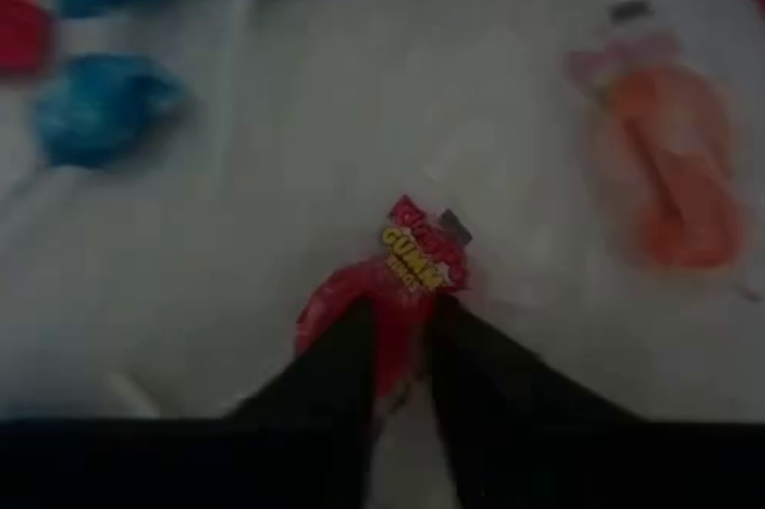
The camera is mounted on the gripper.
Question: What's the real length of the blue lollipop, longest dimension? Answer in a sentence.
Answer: I make the blue lollipop about 3.1 centimeters.

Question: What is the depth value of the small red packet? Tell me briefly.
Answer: 10.5 centimeters or so.

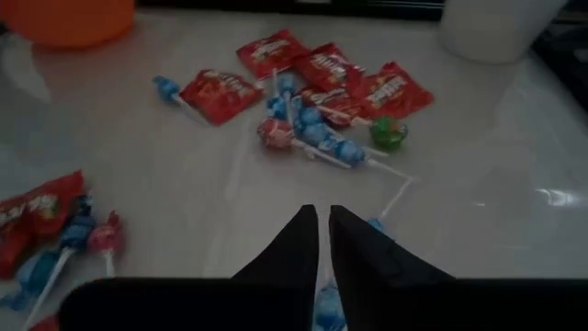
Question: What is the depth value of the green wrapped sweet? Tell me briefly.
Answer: 26.5 centimeters or so.

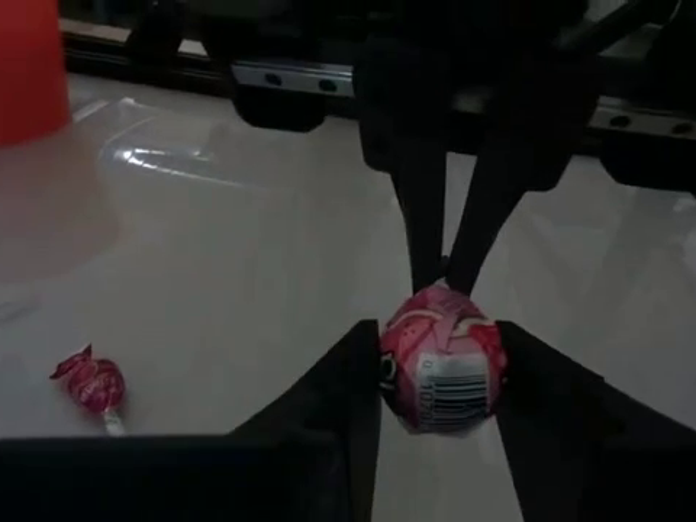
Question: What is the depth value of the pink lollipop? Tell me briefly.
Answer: 8.5 centimeters or so.

